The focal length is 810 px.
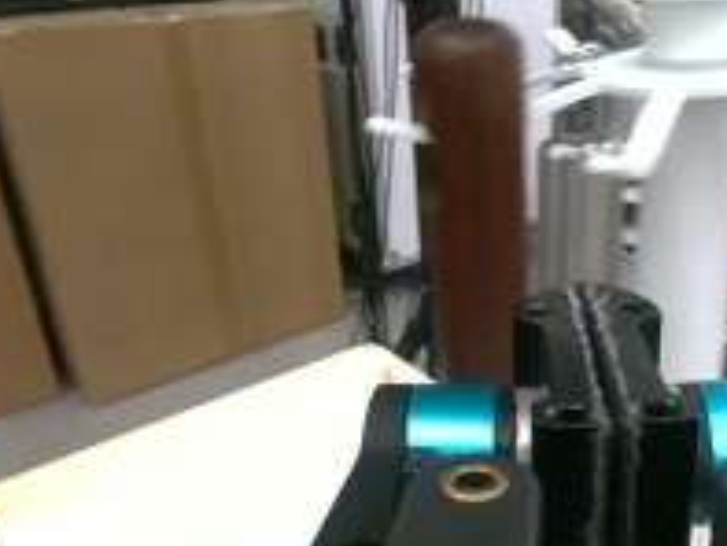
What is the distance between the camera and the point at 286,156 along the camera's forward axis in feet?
7.190

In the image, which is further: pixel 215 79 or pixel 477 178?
pixel 215 79

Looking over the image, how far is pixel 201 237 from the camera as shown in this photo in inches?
83.85

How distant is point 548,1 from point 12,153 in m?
1.544

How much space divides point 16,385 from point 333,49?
120.5cm

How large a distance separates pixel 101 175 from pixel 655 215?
6.357 feet

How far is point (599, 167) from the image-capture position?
164mm

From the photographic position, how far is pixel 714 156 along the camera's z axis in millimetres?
133

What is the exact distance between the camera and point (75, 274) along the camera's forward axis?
6.526 feet

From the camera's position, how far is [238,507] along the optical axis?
0.686 m

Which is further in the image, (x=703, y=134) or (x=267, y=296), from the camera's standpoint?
(x=267, y=296)

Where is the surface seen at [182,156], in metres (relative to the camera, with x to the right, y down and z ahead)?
(-0.422, -0.276, 2.046)

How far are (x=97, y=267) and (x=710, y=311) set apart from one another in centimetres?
198.4

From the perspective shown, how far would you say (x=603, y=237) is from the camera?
0.587ft

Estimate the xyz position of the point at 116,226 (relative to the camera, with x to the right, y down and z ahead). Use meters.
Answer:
(-0.567, -0.104, 2.009)

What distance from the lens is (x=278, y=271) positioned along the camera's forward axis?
2.274 metres

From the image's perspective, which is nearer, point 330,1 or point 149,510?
point 149,510

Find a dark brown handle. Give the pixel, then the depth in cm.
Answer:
(474,197), 15.0 cm
